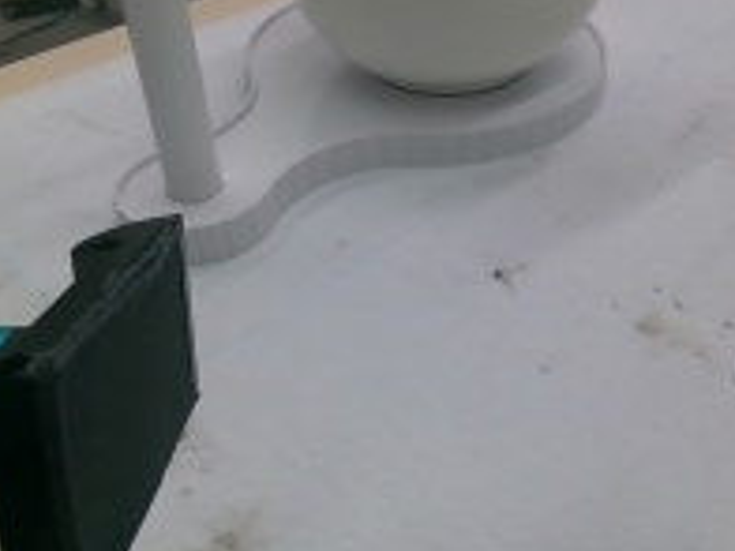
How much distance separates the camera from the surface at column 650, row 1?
~455 millimeters.
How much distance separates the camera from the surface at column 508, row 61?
~322 millimeters.
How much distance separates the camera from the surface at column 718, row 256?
~281 millimeters.
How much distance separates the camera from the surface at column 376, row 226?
~302 millimeters.
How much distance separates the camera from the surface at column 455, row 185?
~320 millimeters.
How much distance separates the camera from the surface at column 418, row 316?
~264 millimeters.
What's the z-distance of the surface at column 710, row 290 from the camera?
~268 millimeters.
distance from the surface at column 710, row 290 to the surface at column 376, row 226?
~118 millimeters.
